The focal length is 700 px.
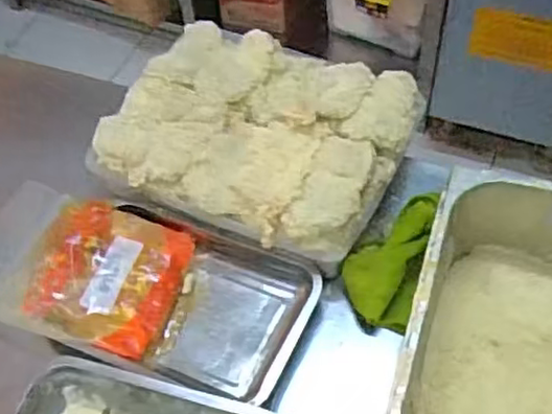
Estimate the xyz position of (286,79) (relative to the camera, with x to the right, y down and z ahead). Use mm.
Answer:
(15, -160, 914)

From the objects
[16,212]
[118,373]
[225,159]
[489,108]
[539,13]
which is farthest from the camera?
[489,108]

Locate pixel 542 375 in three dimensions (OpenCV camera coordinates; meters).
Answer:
(0.283, 0.179, 0.723)

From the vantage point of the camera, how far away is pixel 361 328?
0.80m

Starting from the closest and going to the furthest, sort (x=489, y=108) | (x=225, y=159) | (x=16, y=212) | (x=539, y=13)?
(x=225, y=159), (x=16, y=212), (x=539, y=13), (x=489, y=108)

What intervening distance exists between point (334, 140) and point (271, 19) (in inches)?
54.19

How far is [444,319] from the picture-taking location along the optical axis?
2.506ft

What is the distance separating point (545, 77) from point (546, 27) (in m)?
0.13

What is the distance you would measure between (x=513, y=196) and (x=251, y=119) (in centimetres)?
32.6

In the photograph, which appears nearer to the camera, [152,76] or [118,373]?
[118,373]

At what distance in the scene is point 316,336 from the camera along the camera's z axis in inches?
32.00

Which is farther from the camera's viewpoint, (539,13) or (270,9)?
(270,9)

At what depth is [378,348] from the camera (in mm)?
786

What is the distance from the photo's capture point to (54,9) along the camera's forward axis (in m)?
2.52

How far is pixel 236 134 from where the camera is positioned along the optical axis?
32.93 inches

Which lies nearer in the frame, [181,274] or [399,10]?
[181,274]

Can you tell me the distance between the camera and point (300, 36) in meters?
2.11

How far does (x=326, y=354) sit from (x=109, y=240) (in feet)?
0.94

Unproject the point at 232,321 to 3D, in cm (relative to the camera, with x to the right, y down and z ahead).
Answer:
(-4.9, 13.4, 80.7)

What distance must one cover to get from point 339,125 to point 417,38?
1.27m

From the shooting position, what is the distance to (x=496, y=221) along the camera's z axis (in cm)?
78.1

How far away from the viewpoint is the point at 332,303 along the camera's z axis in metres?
0.83

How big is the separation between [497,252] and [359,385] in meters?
0.23
